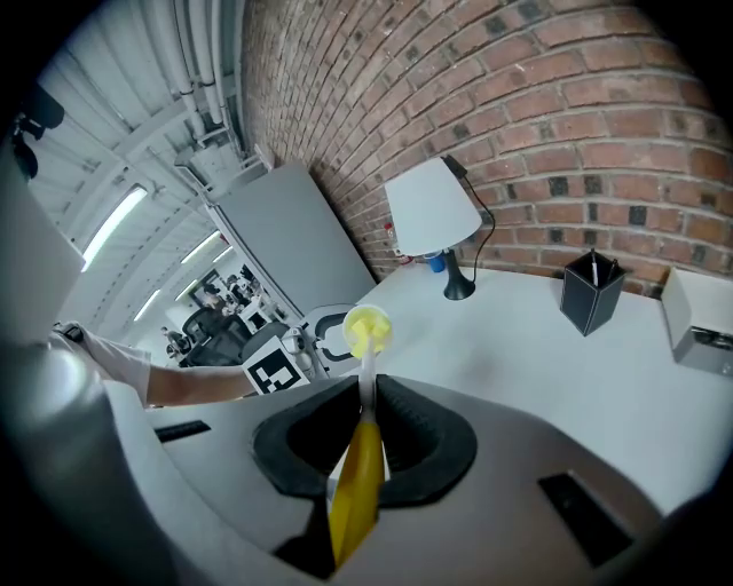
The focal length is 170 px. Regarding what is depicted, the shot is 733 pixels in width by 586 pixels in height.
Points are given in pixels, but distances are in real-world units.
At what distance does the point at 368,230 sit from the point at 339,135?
0.480 meters

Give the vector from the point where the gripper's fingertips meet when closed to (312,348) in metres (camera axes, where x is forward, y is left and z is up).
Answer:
(0.137, 0.078, -0.033)

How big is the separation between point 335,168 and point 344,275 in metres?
0.576

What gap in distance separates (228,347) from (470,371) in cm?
137.5

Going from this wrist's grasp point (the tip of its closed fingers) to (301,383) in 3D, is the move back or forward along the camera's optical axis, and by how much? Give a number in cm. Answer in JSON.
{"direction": "forward", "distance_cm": 9.0}

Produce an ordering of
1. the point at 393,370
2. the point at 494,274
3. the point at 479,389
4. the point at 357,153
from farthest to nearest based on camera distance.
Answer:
the point at 357,153 → the point at 494,274 → the point at 393,370 → the point at 479,389

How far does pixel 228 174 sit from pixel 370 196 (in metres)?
2.373

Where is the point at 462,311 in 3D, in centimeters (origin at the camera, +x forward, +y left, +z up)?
(42.5, -24.5, -5.6)

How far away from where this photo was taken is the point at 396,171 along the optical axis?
51.6 centimetres

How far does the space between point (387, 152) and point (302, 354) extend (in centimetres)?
62.6

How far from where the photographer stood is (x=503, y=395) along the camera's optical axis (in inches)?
8.88

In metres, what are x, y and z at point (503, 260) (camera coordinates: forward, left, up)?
(0.439, -0.401, 0.091)

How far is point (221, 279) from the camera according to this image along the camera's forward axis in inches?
158.29

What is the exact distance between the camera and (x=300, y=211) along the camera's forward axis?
2.717ft

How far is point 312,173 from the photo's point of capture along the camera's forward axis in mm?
916

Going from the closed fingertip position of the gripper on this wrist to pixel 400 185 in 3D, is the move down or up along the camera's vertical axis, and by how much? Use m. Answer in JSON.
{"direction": "up", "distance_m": 0.266}

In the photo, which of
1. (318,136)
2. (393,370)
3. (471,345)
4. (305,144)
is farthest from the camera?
(305,144)

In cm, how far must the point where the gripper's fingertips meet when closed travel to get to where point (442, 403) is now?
5.7

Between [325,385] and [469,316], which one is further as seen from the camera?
[469,316]

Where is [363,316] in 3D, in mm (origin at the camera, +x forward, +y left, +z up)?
(239, 8, -36)

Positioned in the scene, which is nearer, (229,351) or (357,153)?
(357,153)

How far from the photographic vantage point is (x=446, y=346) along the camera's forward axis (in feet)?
1.224

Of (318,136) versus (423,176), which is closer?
(423,176)

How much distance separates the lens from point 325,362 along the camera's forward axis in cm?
24.3

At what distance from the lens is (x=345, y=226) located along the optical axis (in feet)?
3.548

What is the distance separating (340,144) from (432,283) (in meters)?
0.680

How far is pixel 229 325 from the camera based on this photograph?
0.980 meters
